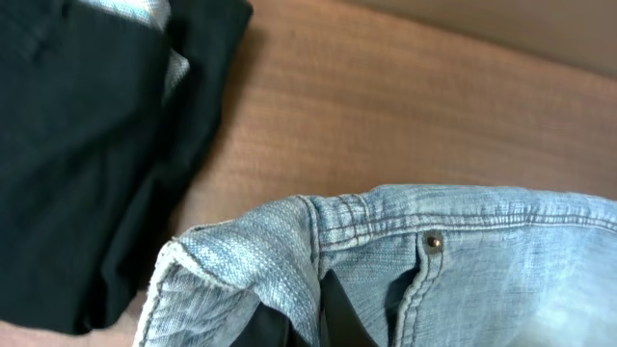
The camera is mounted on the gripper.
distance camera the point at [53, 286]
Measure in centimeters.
17.1 centimeters
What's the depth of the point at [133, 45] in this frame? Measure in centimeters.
17.2 centimeters
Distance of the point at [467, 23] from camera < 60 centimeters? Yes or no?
yes
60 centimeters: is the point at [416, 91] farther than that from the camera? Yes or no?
no
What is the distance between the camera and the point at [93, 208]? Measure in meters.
0.176 meters
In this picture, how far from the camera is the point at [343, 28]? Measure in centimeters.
27.6 centimeters
